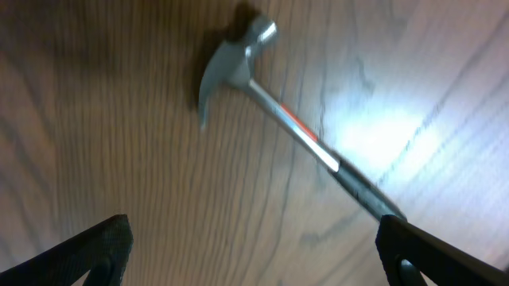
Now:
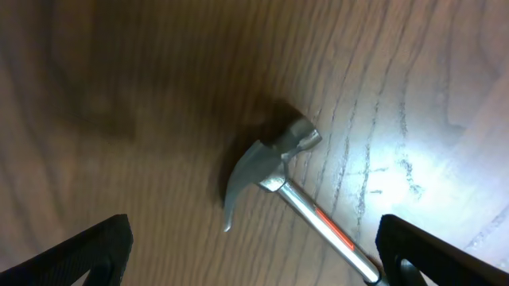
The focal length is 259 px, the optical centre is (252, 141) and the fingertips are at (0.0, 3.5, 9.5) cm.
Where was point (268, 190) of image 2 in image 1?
[237, 88]
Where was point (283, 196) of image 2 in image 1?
[252, 95]
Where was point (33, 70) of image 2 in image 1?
out of view
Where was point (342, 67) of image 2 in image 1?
out of view
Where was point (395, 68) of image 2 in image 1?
out of view
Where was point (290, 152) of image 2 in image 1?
[253, 49]
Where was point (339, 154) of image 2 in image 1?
[298, 56]
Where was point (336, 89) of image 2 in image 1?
out of view
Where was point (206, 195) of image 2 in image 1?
[183, 102]
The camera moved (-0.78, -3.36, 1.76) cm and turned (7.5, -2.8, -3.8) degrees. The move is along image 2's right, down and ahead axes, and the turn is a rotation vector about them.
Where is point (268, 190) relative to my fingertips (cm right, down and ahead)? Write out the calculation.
Match in image 1: (237, 88)
Lens distortion: small
Corrected for the turn = (237, 88) rotated by (-7.5, 2.8, 3.8) degrees = (252, 122)
Disparity in y = 122 - 190 = -68 px
Pixels from centre = 122 - 141 = -19 px
Depth = (focal length · move down - pixels from centre · move ahead) / disparity = (259 · (-3.36) - (-19) · 1.76) / (-68) = (-870.24 - (-33.44)) / (-68) = -836.8 / (-68) = 12.3 cm
Right of the camera = (x - centre x) · depth / focal length = (268 - 252) · 12.3 / 259 = 0.8 cm
Down from the camera = (y - centre y) · depth / focal length = (190 - 141) · 12.3 / 259 = 2.3 cm
Offset = (right, down, depth) - fingertips = (0.8, 2.3, 12.3) - (0.0, 3.5, 9.5) = (0.8, -1.2, 2.8) cm
Is that point where the fingertips would close? no
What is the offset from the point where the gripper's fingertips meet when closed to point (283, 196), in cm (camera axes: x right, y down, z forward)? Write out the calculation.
Match in image 1: (252, 95)
Lens distortion: small
Corrected for the turn = (252, 95) rotated by (-7.5, 2.8, 3.8) degrees = (266, 130)
Disparity in y = 130 - 196 = -66 px
Pixels from centre = 130 - 141 = -11 px
Depth = (focal length · move down - pixels from centre · move ahead) / disparity = (259 · (-3.36) - (-11) · 1.76) / (-66) = (-870.24 - (-19.36)) / (-66) = -850.88 / (-66) = 12.9 cm
Right of the camera = (x - centre x) · depth / focal length = (283 - 252) · 12.9 / 259 = 1.5 cm
Down from the camera = (y - centre y) · depth / focal length = (196 - 141) · 12.9 / 259 = 2.7 cm
Offset = (right, down, depth) - fingertips = (1.5, 2.7, 12.9) - (0.0, 3.5, 9.5) = (1.5, -0.8, 3.4) cm
Is that point where the fingertips would close? no
